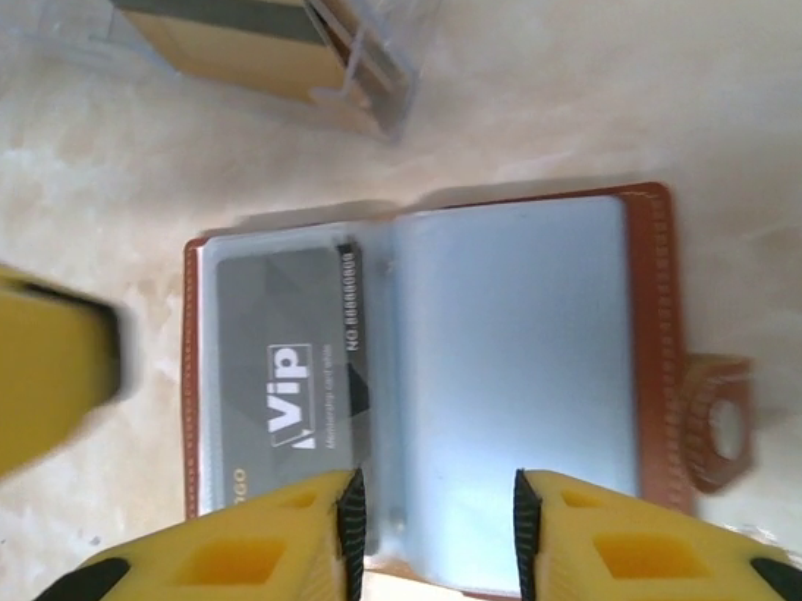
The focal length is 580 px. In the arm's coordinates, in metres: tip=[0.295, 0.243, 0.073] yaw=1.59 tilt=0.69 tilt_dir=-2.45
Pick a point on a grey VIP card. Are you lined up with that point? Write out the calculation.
Grey VIP card: at (283, 381)
Going straight down, the gripper lands at: (534, 440)
Error right in the image ~ -0.076 m
Error up in the image ~ 0.011 m
Image right, in the arm's axes = (cos(yaw), sin(yaw)) = (cos(1.59), sin(1.59)) = (-0.019, 1.000)
Image up, in the arm's axes = (-sin(yaw), cos(yaw)) = (-1.000, -0.019)
Move = error right * image right + error up * image up = -0.076 * (-0.019, 1.000) + 0.011 * (-1.000, -0.019) = (-0.010, -0.076) m
Goal = tip + move = (0.295, 0.243) + (-0.010, -0.076) = (0.285, 0.167) m
Length of the move = sqrt((-0.010)**2 + (-0.076)**2) = 0.077 m
Lined up (within 0.02 m)? 0.077 >= 0.02, so no
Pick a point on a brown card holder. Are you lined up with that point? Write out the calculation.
Brown card holder: at (653, 334)
Going straight down, the gripper lands at: (534, 440)
Error right in the image ~ 0.026 m
Error up in the image ~ 0.025 m
Image right, in the arm's axes = (cos(yaw), sin(yaw)) = (cos(1.59), sin(1.59)) = (-0.019, 1.000)
Image up, in the arm's axes = (-sin(yaw), cos(yaw)) = (-1.000, -0.019)
Move = error right * image right + error up * image up = 0.026 * (-0.019, 1.000) + 0.025 * (-1.000, -0.019) = (-0.025, 0.026) m
Goal = tip + move = (0.295, 0.243) + (-0.025, 0.026) = (0.270, 0.269) m
Length of the move = sqrt((-0.025)**2 + 0.026**2) = 0.036 m
Lined up (within 0.02 m)? 0.036 >= 0.02, so no
